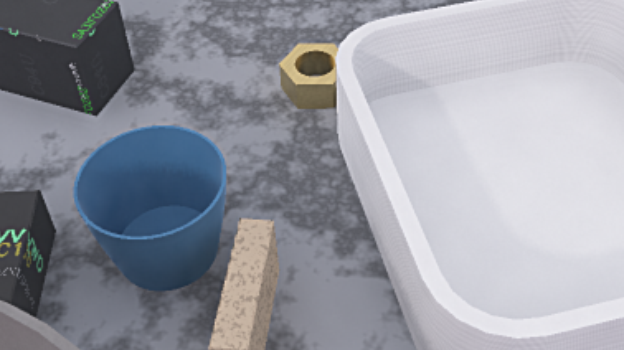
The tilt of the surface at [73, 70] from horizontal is 90°.
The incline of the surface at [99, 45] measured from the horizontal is 90°.
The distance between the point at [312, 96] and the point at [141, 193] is 102 mm.
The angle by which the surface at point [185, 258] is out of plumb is 11°.
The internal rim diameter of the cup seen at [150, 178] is 59 mm.
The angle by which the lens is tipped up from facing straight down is 42°.
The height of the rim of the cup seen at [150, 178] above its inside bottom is 42 mm.
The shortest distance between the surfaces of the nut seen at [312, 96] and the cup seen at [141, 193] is 77 mm.
